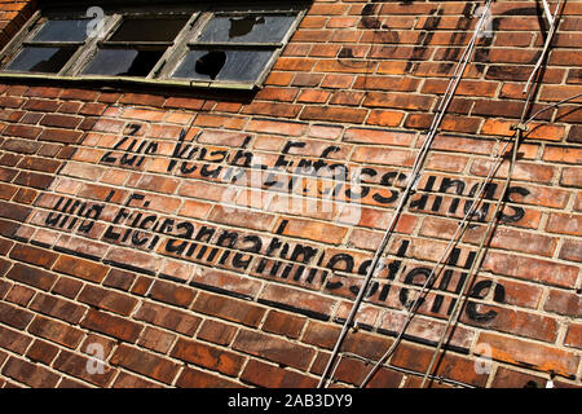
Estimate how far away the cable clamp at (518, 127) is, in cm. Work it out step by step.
Opposite edges: (510, 126), (527, 128)
True size ≈ 5.8 cm
Apparent size = √((527 − 510)² + (128 − 126)²) = 17 px
Focal length ≈ 410 px
Distance from the camera = focal length × true size / apparent size = 410 × 5.8 / 17 = 139.9 cm
